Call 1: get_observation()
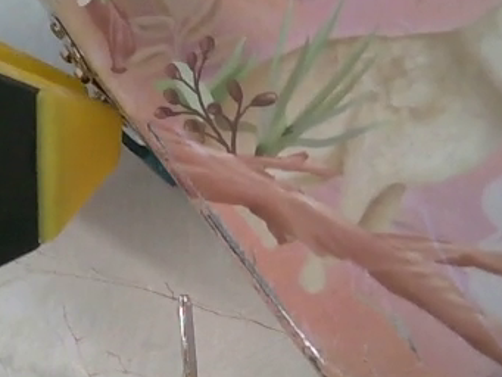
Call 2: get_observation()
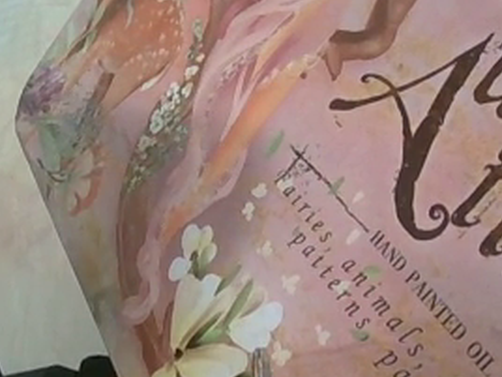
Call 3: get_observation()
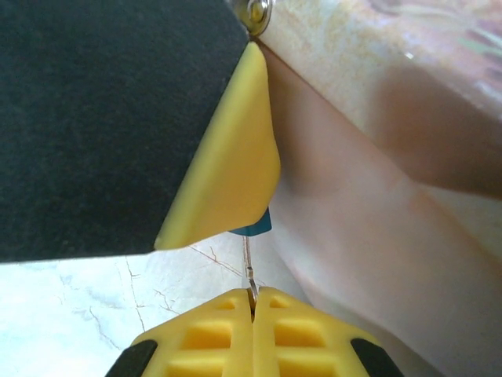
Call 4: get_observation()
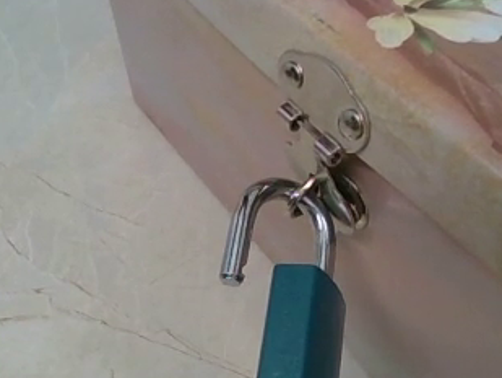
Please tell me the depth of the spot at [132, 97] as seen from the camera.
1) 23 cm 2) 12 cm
1
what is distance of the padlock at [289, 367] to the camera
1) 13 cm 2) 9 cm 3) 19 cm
2
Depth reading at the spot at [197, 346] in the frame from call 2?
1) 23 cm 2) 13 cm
2
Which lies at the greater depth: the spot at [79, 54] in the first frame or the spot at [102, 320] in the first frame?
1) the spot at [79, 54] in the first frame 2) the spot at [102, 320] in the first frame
2
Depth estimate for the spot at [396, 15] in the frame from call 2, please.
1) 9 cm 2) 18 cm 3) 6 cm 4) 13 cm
4
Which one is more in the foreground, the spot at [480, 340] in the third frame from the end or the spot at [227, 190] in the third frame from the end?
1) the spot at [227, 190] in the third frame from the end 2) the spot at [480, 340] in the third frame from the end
2
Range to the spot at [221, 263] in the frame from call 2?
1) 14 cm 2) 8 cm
1
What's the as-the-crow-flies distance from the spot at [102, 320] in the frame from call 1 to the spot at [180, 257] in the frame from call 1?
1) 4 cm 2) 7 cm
1
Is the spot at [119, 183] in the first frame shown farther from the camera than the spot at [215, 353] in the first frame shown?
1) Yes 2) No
1
